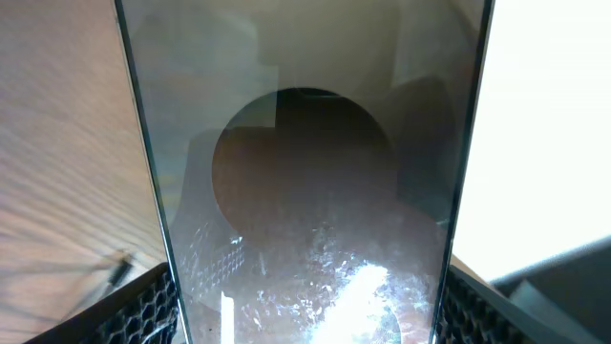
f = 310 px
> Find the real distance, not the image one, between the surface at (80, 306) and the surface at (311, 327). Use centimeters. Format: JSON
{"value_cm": 31.0}
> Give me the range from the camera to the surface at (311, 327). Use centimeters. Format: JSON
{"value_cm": 9.5}
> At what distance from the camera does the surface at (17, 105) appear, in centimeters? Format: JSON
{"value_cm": 15.9}
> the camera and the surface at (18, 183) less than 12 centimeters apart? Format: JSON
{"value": false}
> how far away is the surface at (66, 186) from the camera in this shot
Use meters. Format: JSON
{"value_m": 0.207}
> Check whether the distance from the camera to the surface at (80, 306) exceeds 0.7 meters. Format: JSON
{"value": false}
